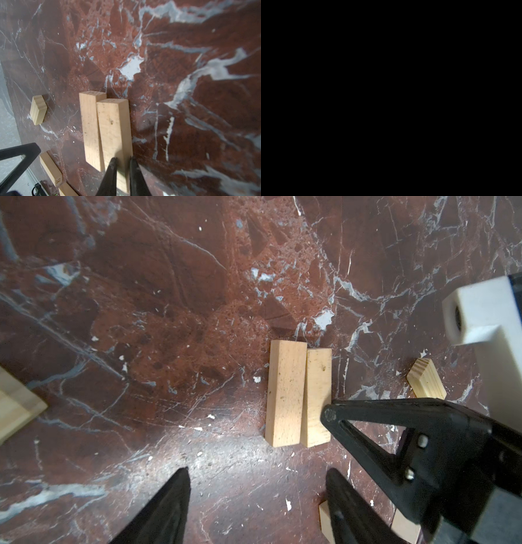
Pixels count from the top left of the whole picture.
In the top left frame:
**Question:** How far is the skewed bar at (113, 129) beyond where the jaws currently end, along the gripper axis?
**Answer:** 0.3 inches.

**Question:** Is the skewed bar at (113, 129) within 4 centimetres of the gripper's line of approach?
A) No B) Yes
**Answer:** B

